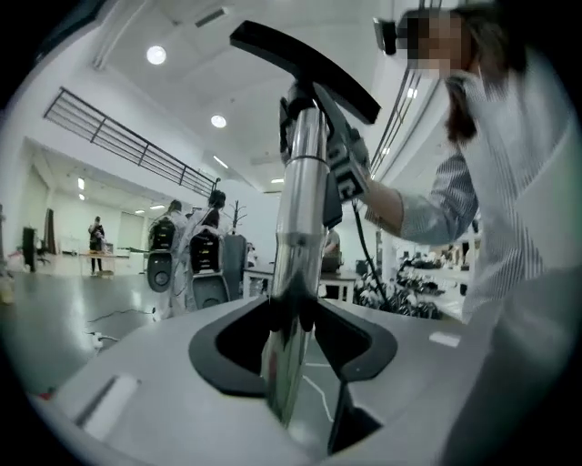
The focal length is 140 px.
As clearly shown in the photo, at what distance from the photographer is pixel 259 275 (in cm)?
146.5

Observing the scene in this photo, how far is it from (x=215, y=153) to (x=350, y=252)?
8.020 meters

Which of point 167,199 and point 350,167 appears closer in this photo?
point 350,167

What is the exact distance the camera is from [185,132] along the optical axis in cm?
372.0

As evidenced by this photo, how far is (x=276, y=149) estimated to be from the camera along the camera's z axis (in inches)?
230.25

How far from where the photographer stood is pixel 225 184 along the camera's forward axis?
5.165 metres

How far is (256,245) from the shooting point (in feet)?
14.581

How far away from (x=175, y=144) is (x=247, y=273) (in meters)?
5.398

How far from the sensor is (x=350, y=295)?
121.2 centimetres

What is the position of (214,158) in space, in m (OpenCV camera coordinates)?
(-3.790, -3.552, 5.714)

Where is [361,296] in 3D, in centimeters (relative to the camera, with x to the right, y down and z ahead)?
(102.2, 95.3, 178.4)

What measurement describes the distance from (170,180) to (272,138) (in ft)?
13.940

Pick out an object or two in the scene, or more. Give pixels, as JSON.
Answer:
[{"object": "chrome vacuum wand", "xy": [299, 227]}, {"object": "nozzle", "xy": [305, 65]}]

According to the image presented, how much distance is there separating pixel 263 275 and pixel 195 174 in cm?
541.4

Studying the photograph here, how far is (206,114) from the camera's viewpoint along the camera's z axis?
11.606 feet

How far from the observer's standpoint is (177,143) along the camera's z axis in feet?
11.558
